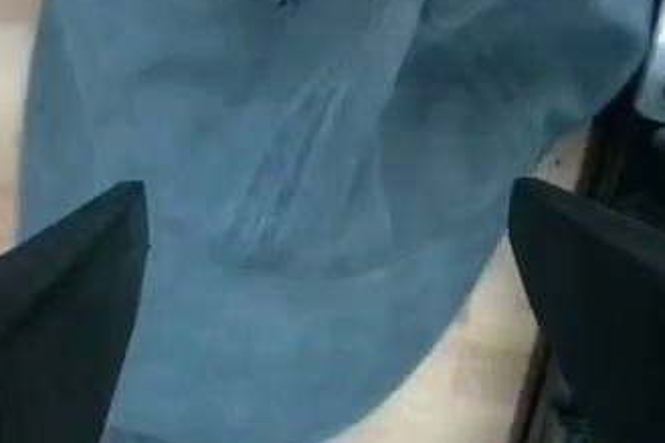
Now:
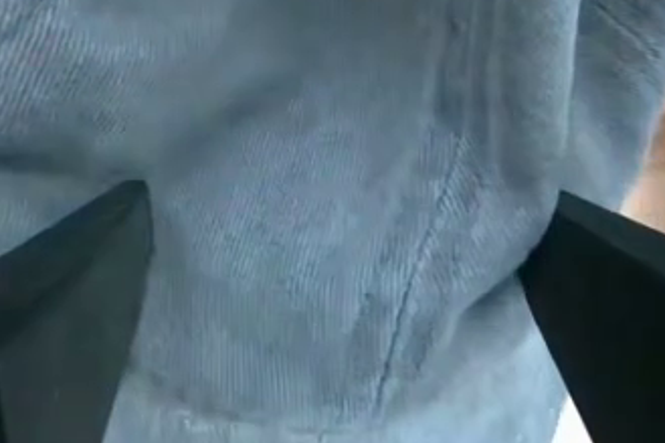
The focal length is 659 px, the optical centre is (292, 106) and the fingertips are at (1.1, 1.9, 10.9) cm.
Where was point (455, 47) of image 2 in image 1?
[331, 73]
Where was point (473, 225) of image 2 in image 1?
[302, 177]
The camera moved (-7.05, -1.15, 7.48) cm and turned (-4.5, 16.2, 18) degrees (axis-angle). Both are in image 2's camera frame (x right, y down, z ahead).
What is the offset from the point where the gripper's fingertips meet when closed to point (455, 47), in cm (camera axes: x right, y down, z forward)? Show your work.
In image 1: (331, 73)
Lens distortion: small
With the camera's turn undone = (331, 73) rotated by (4.5, -16.2, -18) degrees = (124, 39)
Shift in x = 124 − 455 = -331 px
Pixels from centre = 124 − 292 = -168 px
Depth = (focal length × move right − pixels from centre × move ahead) / shift = (659 × (-7.05) − (-168) × 7.48) / (-331) = (-4645.95 − (-1256.64)) / (-331) = -3389.31 / (-331) = 10.2 cm
Right of the camera = (x − centre x) × depth / focal length = (455 − 292) × 10.2 / 659 = 2.5 cm
Down from the camera = (y − centre y) × depth / focal length = (47 − 106) × 10.2 / 659 = -0.9 cm
Offset = (right, down, depth) − fingertips = (2.5, -0.9, 10.2) − (1.1, 1.9, 10.9) = (1.4, -2.8, -0.7) cm
Between the fingers? no
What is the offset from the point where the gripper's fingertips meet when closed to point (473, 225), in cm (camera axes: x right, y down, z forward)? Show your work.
In image 1: (302, 177)
Lens distortion: small
With the camera's turn undone = (302, 177) rotated by (4.5, -16.2, -18) degrees = (129, 150)
Shift in x = 129 − 473 = -344 px
Pixels from centre = 129 − 292 = -163 px
Depth = (focal length × move right − pixels from centre × move ahead) / shift = (659 × (-7.05) − (-163) × 7.48) / (-344) = (-4645.95 − (-1219.24)) / (-344) = -3426.71 / (-344) = 10.0 cm
Right of the camera = (x − centre x) × depth / focal length = (473 − 292) × 10.0 / 659 = 2.7 cm
Down from the camera = (y − centre y) × depth / focal length = (225 − 106) × 10.0 / 659 = 1.8 cm
Offset = (right, down, depth) − fingertips = (2.7, 1.8, 10.0) − (1.1, 1.9, 10.9) = (1.6, -0.1, -0.9) cm
Between the fingers? yes
